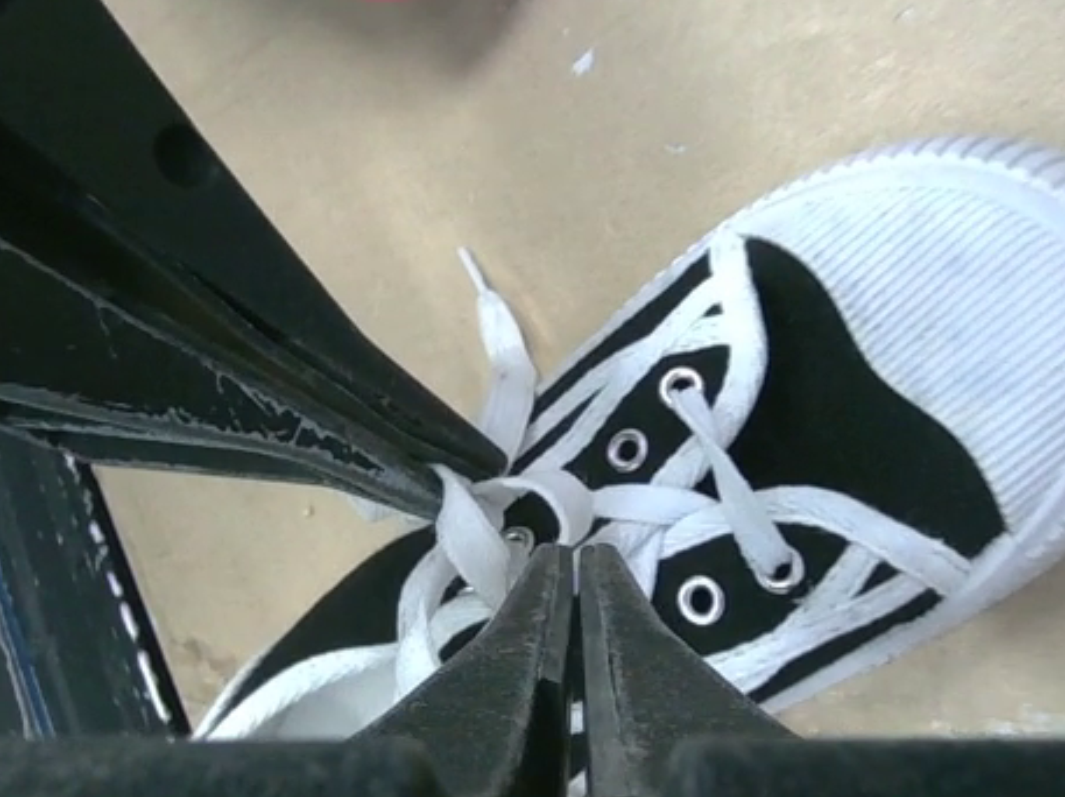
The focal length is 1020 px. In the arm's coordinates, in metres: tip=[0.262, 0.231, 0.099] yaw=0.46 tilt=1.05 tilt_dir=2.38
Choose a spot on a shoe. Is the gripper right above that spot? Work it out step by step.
Shoe: pixel (858, 418)
Where the gripper would land: (692, 552)
Offset right in the image ≈ 0.028 m
Offset up in the image ≈ 0.023 m
Image right, in the arm's axes = (cos(yaw), sin(yaw)) = (cos(0.46), sin(0.46)) = (0.896, 0.444)
Image up, in the arm's axes = (-sin(yaw), cos(yaw)) = (-0.444, 0.896)
Move = offset right * image right + offset up * image up = 0.028 * (0.896, 0.444) + 0.023 * (-0.444, 0.896) = (0.015, 0.033) m
Goal = tip + move = (0.262, 0.231) + (0.015, 0.033) = (0.277, 0.264) m
Length of the move = sqrt(0.015^2 + 0.033^2) = 0.036 m
Lined up (within 0.02 m)? 0.036 >= 0.02, so no
